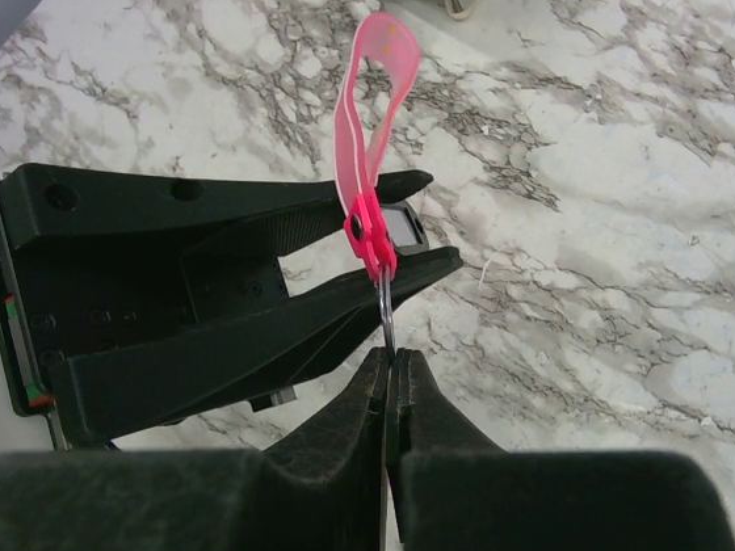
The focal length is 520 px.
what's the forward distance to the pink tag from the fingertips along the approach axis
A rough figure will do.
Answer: 4 centimetres
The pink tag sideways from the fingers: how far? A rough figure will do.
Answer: Left 1 centimetre
